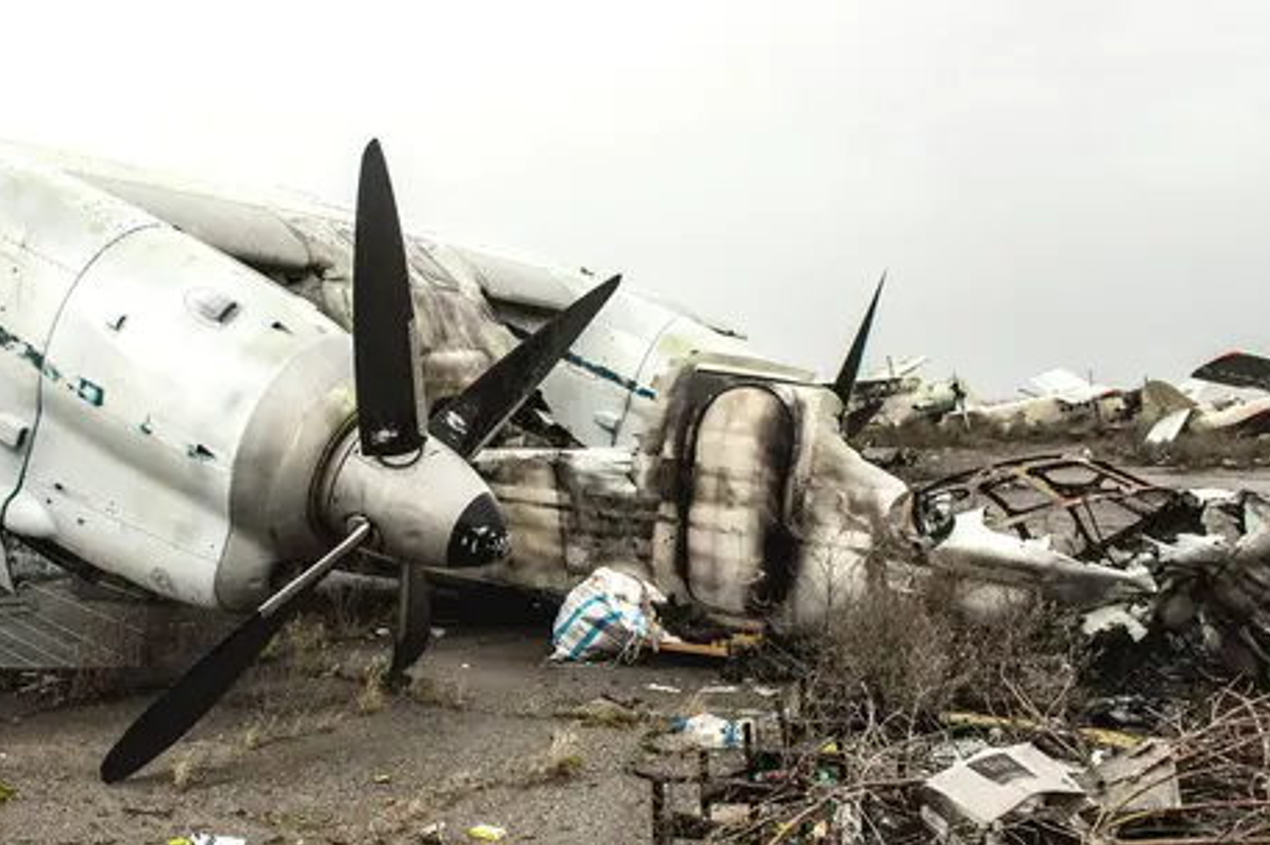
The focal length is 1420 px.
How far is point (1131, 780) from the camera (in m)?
5.14
